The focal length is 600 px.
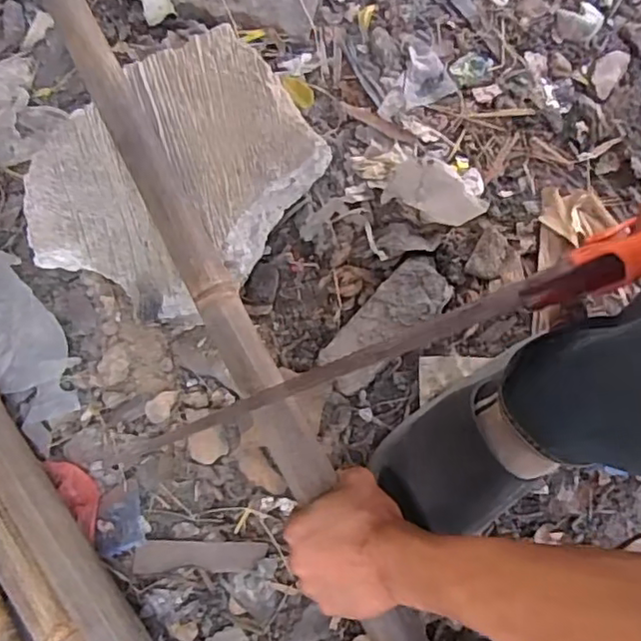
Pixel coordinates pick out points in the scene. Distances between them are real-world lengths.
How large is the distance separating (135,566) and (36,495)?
0.12 meters

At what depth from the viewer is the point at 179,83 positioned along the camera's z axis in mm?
632

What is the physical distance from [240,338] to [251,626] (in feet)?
0.92

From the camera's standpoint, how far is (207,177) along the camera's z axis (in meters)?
0.60

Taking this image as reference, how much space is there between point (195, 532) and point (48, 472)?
156mm

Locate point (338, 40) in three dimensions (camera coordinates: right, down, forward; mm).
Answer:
(22, -335, 716)

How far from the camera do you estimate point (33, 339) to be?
615 millimetres

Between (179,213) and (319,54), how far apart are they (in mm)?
291

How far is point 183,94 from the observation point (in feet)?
2.06

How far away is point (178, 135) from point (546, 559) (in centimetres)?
50.8

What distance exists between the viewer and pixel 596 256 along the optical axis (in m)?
0.40

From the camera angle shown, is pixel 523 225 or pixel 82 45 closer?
pixel 82 45

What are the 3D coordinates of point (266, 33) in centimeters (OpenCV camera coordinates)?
(-6.3, -33.6, 70.1)

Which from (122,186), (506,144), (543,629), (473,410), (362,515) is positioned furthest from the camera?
(506,144)

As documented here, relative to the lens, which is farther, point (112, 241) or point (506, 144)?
point (506, 144)

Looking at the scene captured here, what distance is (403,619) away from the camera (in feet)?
1.60

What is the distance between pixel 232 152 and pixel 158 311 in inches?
6.84

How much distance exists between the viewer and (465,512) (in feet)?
1.75

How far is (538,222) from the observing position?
64.0 cm

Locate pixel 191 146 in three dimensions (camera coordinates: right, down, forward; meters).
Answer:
(-0.131, -0.177, 0.613)

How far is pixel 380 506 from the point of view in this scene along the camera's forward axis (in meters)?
0.48

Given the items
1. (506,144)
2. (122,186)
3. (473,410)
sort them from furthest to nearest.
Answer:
(506,144)
(122,186)
(473,410)

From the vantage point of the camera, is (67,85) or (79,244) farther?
(67,85)
